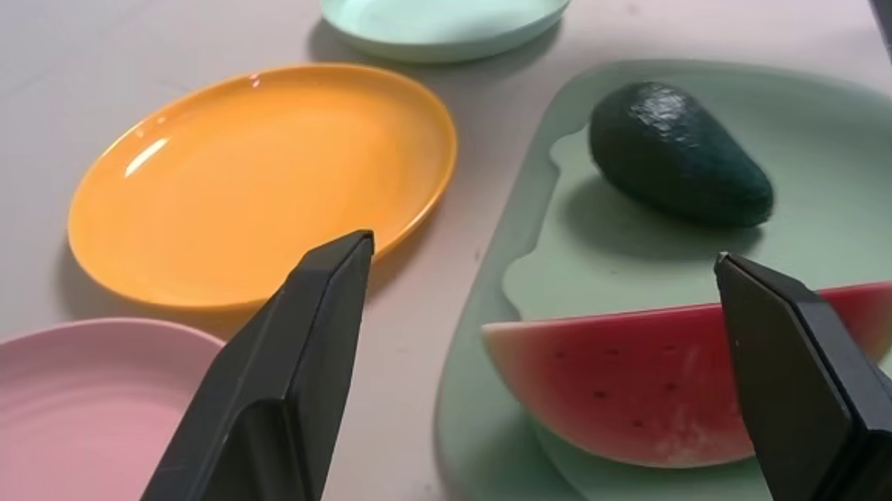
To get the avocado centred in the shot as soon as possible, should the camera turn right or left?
Right

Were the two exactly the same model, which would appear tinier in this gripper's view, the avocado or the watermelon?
The avocado

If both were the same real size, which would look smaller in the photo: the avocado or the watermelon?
The avocado

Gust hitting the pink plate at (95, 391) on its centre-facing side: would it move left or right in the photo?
Left

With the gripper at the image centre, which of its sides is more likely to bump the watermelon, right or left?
Right

